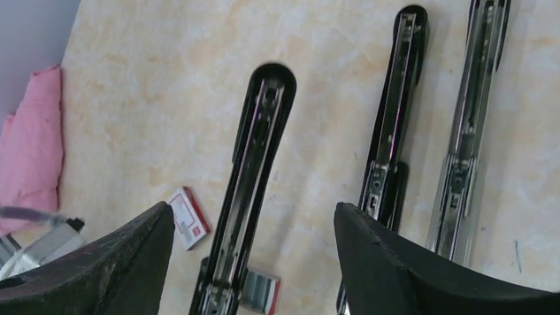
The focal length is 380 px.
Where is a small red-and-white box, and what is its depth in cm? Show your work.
Location: (192, 227)
Opposite edges: (175, 193), (197, 240)
Size in the image = √((197 - 175)² + (240 - 193)²) = 52 px
Actual size ≈ 6.6 cm
Distance = focal length · actual size / size in the image = 380 · 6.6 / 52 = 48.2 cm
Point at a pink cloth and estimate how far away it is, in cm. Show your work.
Location: (27, 168)
Opposite edges: (23, 206), (36, 72)
Size in the image = √((36 - 23)² + (206 - 72)²) = 135 px
Actual size ≈ 22.4 cm
Distance = focal length · actual size / size in the image = 380 · 22.4 / 135 = 63.1 cm
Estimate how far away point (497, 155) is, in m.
0.307
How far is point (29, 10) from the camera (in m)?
0.660
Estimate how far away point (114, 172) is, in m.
0.567
